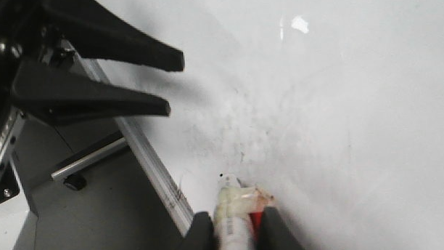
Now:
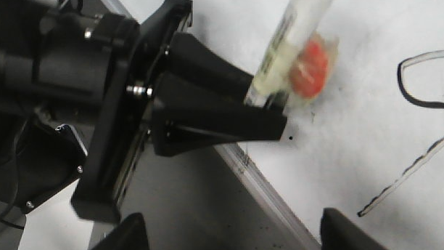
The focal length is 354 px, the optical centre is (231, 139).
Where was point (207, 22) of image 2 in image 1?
hidden
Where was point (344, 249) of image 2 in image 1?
on the gripper
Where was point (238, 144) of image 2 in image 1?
[172, 177]
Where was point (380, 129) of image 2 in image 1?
[298, 172]
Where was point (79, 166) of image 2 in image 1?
[5, 190]
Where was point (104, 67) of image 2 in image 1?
moved
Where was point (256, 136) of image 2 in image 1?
moved
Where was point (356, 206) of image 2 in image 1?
hidden
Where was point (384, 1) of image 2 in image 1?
[307, 60]
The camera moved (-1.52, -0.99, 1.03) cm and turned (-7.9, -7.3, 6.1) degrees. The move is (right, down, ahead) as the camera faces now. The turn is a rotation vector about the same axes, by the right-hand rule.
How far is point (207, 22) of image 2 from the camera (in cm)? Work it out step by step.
Match in image 1: hidden, so can't triangulate
Depth by eye ≈ 29.8 cm
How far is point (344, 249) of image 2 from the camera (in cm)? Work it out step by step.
Match in image 1: it moves with the camera, so can't triangulate
Depth by eye ≈ 8.8 cm
